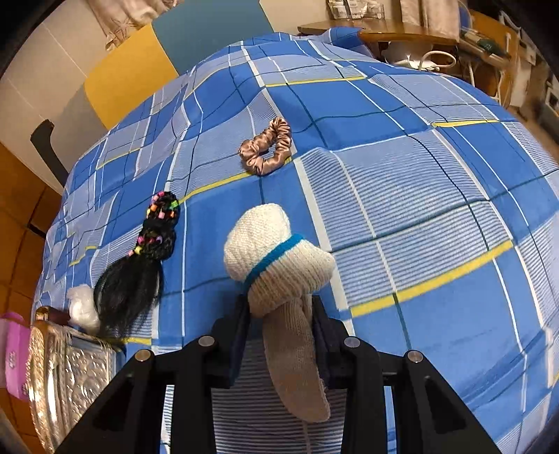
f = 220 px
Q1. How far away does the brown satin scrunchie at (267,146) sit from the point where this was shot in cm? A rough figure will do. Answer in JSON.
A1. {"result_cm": 22}

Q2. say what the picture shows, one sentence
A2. A two-jawed black gripper is over a bed with a blue striped sheet, with a cream knitted bundle between the jaws and a few hair accessories lying nearby.

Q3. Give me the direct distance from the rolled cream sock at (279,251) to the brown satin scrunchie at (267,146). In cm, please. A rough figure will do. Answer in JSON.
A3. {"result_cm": 16}

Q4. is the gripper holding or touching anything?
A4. The cream knitted item is between its two black jaws, but it's not clear whether it's firmly gripped.

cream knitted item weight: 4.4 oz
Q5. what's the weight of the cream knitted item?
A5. It weighs 4.4 oz.

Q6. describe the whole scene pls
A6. A bed is covered with a blue, white and yellow striped sheet, and a cream knitted item with a teal band lies near the middle between two black jaws. A brown scrunchie and a black hair-like piece with colourful bits lie further back and to the left, near a shiny metallic item at the left edge. Part of a yellow and blue-grey cushion or cover and some wooden furniture show behind the bed.

